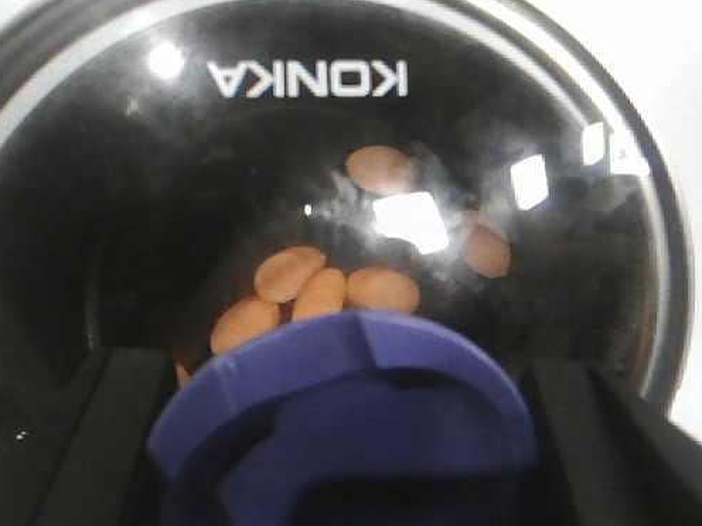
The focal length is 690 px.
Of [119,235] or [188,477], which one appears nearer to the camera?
[188,477]

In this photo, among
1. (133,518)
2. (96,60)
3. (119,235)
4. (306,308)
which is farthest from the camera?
(306,308)

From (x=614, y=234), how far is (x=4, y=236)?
173mm

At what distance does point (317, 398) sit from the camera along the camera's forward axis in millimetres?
93

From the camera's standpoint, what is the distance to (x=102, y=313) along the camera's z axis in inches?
8.59

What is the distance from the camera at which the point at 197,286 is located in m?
0.246

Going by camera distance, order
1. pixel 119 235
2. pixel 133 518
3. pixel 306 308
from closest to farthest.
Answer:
pixel 133 518, pixel 119 235, pixel 306 308

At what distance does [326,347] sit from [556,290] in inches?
5.85

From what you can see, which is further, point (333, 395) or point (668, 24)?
point (668, 24)

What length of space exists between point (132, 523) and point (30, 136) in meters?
0.138

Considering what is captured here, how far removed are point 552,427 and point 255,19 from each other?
0.487ft

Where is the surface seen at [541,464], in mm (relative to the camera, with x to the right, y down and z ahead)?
(26, 28, 98)

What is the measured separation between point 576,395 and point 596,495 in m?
0.020

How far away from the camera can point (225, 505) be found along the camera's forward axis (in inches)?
3.77

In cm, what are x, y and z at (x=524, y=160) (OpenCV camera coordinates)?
(5.5, -3.2, 21.9)

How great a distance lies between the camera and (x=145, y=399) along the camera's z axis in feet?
0.320

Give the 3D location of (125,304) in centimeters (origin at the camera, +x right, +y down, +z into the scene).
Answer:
(-7.3, 1.3, 22.4)

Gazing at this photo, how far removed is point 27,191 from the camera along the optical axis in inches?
7.53

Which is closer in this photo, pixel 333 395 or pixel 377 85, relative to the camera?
pixel 333 395

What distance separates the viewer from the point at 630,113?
20.2 cm

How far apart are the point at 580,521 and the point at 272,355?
42 millimetres

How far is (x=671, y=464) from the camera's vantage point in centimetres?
8.4

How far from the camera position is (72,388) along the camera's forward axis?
0.321 feet
